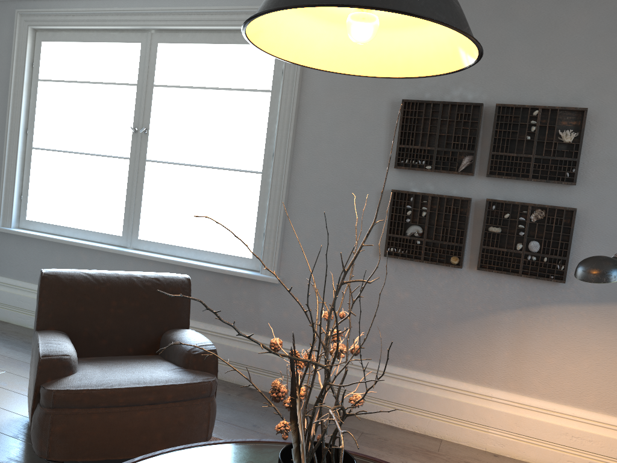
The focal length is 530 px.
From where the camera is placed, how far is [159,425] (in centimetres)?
231

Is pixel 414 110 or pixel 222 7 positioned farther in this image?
pixel 222 7

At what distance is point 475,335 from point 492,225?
661 millimetres

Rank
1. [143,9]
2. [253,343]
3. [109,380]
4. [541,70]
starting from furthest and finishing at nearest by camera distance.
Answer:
[143,9] > [253,343] > [541,70] > [109,380]

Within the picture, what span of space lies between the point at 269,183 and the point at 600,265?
2322mm

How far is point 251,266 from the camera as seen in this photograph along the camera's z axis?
12.2ft

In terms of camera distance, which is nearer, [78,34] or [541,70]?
[541,70]

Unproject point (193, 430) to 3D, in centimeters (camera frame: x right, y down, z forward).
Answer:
(-52, 91, 240)

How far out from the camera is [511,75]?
3.06 metres

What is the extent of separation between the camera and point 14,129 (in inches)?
174

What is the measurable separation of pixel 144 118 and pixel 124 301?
1675 mm

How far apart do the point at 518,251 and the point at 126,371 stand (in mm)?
2149

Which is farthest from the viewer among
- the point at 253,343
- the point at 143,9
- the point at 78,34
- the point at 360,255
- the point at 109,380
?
the point at 78,34

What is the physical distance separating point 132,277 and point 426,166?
71.0 inches

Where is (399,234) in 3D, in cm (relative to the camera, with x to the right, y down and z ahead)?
(55, 4, 324)

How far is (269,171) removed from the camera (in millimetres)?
3650

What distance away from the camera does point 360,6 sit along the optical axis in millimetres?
888

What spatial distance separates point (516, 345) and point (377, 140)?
146 centimetres

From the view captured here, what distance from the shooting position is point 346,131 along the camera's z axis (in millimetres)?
3414

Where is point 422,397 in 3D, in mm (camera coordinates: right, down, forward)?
(685, 1021, 3220)

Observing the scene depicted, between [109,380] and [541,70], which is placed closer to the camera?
[109,380]

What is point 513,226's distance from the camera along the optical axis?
3.05 meters

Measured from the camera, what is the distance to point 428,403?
3.21 m
